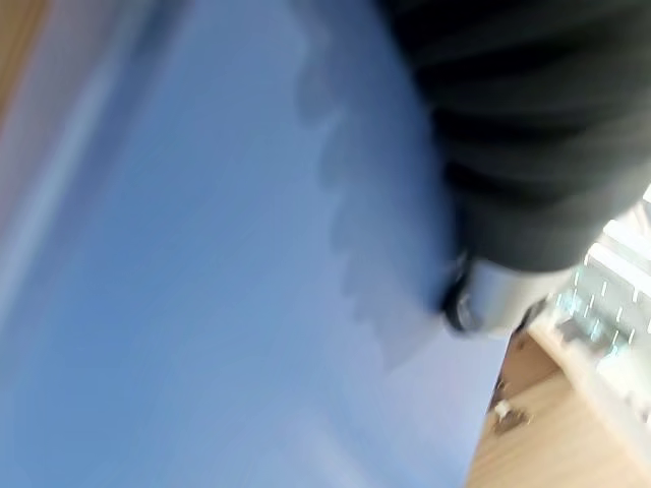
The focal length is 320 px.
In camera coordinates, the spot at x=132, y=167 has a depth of 5.0 centimetres.
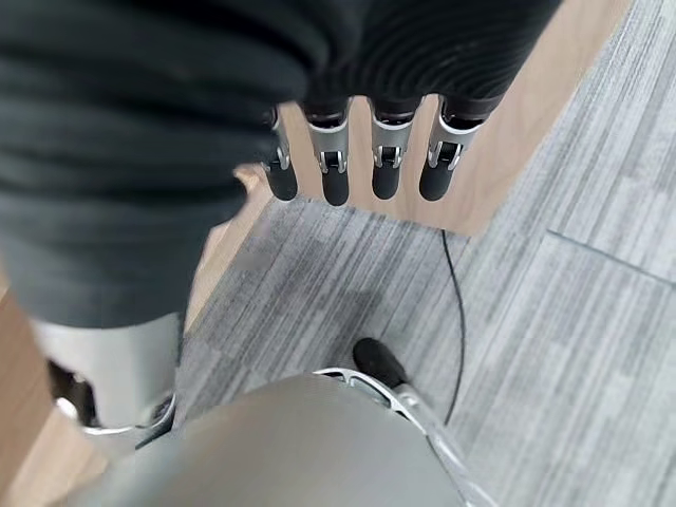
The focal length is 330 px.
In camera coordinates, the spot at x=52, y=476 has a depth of 59.2 centimetres.
